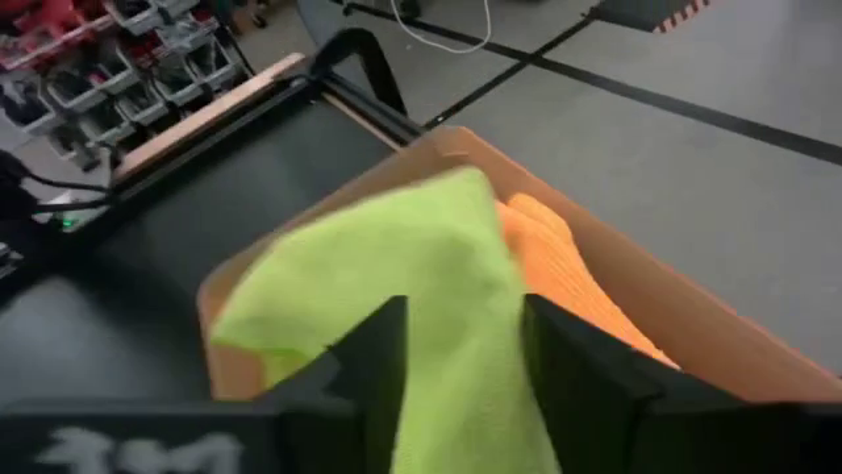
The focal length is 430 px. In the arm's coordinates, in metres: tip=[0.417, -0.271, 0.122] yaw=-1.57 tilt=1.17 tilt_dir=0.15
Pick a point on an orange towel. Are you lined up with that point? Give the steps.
Orange towel: at (566, 269)
Where the gripper would land if lowered vertically: (537, 463)
Error right in the picture ≈ 0.029 m
Error up in the picture ≈ 0.031 m
Picture right, in the arm's axes = (cos(yaw), sin(yaw)) = (cos(-1.57), sin(-1.57)) = (0.001, -1.000)
Picture up, in the arm's axes = (-sin(yaw), cos(yaw)) = (1.000, 0.001)
Move = error right × picture right + error up × picture up = 0.029 × (0.001, -1.000) + 0.031 × (1.000, 0.001) = (0.031, -0.029) m
Target = tip + move = (0.417, -0.271) + (0.031, -0.029) = (0.448, -0.300) m
Distance to move = √(0.031² + (-0.029)²) = 0.042 m
Lined up (within 0.02 m)? 0.042 ≥ 0.02, so no
